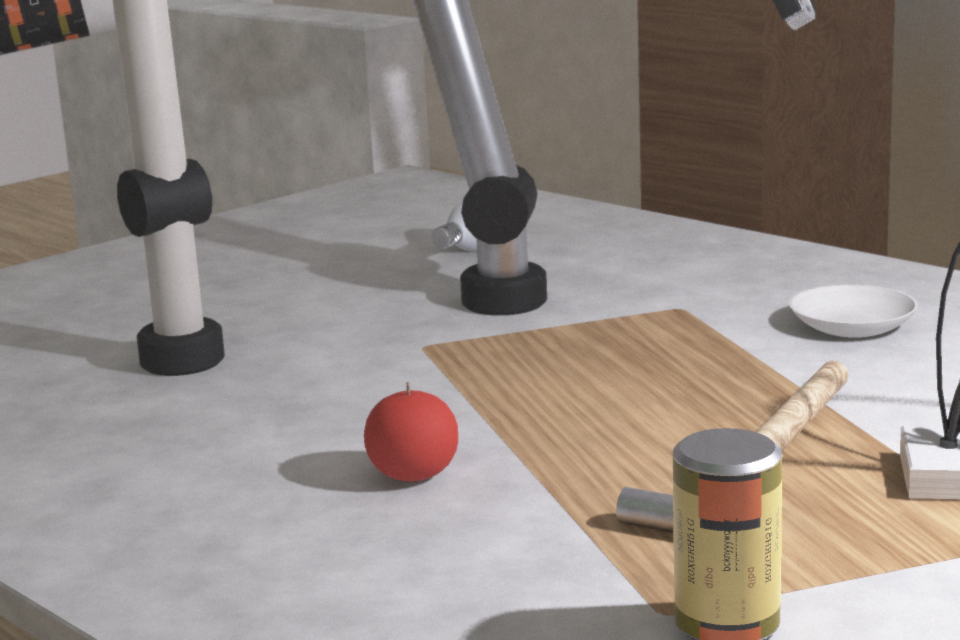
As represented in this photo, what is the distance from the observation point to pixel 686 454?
1002mm

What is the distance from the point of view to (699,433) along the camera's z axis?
3.385 ft

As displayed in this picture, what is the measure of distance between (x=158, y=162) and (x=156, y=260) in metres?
0.092

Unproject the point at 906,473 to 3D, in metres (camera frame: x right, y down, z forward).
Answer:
(0.316, 0.114, 1.229)

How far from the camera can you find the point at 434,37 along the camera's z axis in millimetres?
1605

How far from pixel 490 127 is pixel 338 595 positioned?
645 mm

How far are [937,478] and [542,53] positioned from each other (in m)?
4.295

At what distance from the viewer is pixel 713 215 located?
121.44 inches

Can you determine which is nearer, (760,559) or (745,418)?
(760,559)

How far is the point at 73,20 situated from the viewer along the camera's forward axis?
1.798m

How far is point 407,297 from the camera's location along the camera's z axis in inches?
68.50

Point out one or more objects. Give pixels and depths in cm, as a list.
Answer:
- can (727, 535): 99.3 cm
- bowl (853, 309): 161.3 cm

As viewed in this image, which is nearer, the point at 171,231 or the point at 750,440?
the point at 750,440

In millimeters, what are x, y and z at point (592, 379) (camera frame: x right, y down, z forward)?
(100, 53, 1480)

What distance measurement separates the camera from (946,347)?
1.516 m

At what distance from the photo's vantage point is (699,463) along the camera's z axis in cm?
99.0

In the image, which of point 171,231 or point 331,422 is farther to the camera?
point 171,231

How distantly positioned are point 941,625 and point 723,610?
143 mm
